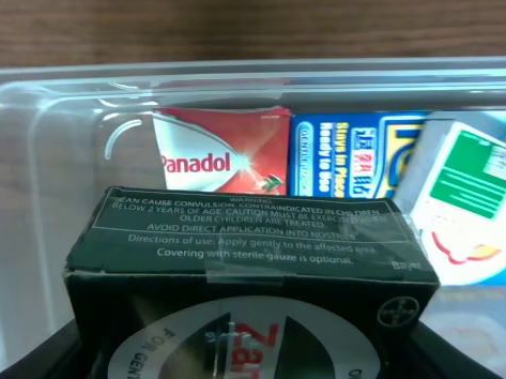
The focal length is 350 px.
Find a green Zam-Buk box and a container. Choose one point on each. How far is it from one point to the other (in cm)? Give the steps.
Green Zam-Buk box: at (231, 286), depth ≈ 5.7 cm
Container: at (50, 131), depth ≈ 20.9 cm
Gap in the image plane ≈ 12.1 cm
Depth gap = 20.9 - 5.7 = 15.2 cm
Total distance = √(gap in the image plane² + depth gap²) = √(12.1² + 15.2²) = 19.4 cm
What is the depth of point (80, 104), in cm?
20.7
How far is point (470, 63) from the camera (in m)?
0.213
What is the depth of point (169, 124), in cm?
17.0
